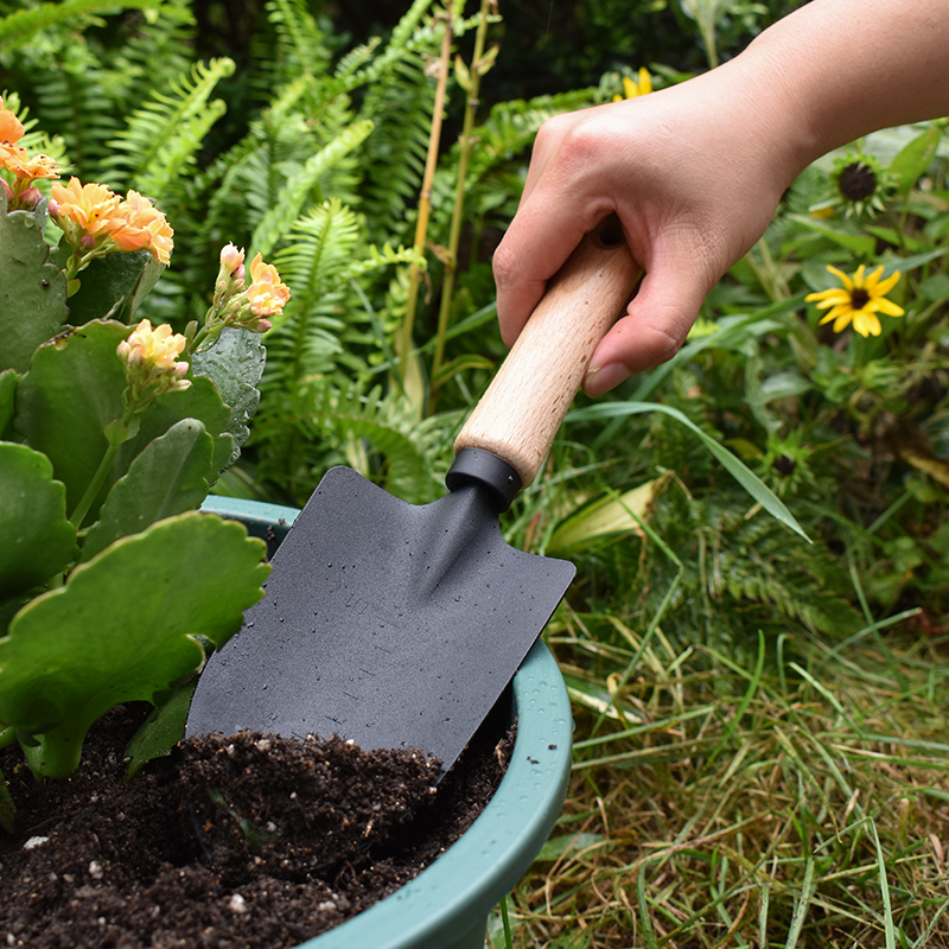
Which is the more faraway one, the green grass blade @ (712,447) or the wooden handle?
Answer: the green grass blade
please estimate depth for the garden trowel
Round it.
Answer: 0.43 m
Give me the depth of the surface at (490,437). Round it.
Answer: 0.44 m
